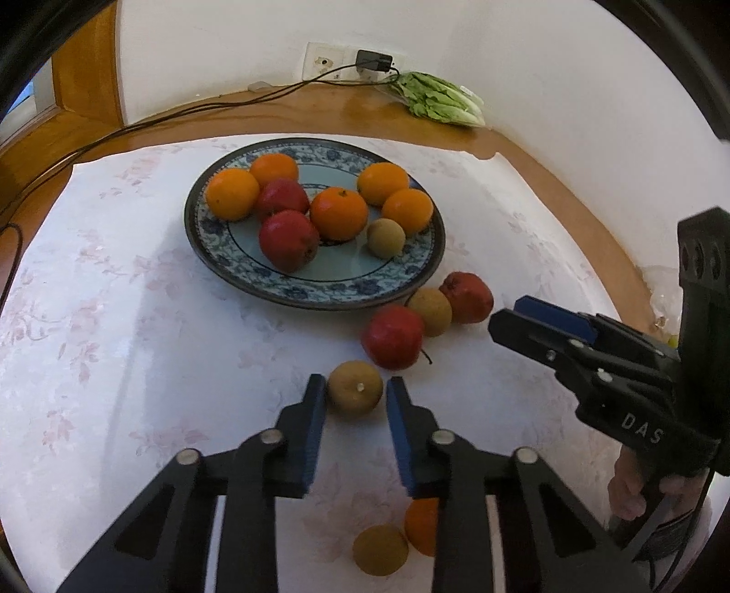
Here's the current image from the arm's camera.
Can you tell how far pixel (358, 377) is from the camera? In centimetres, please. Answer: 11.4 centimetres
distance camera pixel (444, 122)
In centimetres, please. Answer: 42.0 centimetres
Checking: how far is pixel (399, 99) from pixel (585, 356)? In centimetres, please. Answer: 51.1 centimetres
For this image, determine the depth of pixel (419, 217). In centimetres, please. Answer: 17.1 centimetres
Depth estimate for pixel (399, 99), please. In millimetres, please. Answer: 397 millimetres
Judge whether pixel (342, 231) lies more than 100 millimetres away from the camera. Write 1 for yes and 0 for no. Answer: 1
